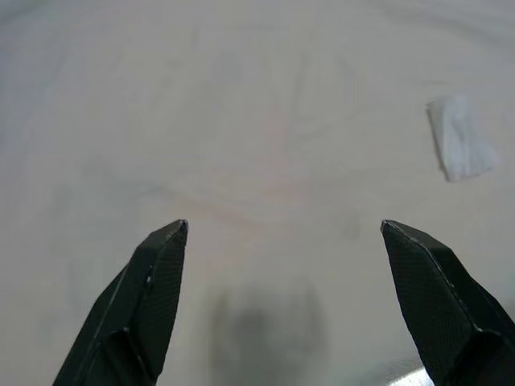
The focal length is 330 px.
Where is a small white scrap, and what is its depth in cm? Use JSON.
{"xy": [459, 138], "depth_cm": 34.1}
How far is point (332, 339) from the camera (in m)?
0.280
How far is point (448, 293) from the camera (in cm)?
7.3
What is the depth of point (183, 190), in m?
0.378
